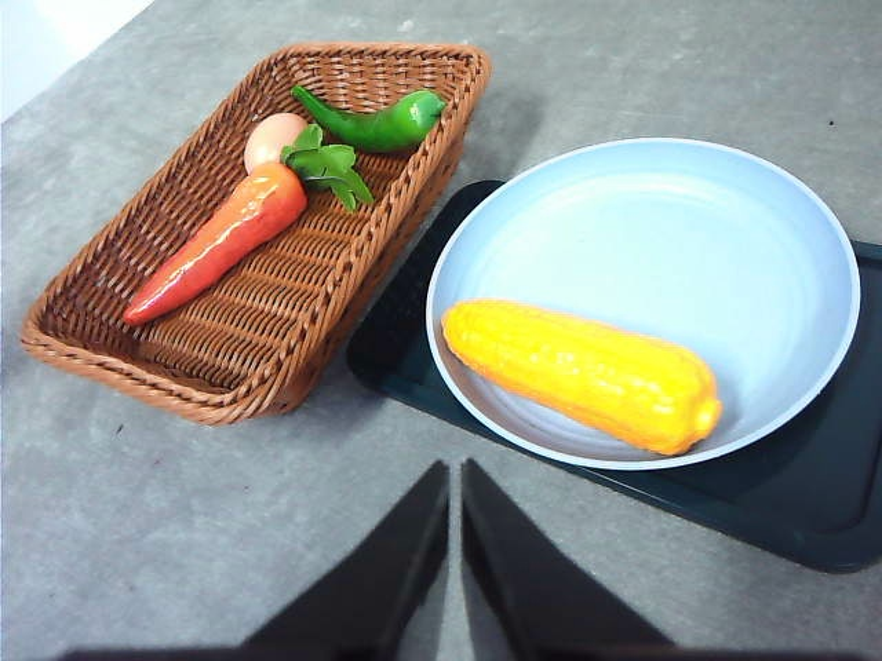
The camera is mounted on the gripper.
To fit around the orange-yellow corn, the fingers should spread 4.2 cm.
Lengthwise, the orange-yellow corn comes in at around 13.0 cm.
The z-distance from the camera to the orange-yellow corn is 24.5 cm.
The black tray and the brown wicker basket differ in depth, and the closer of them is the black tray.
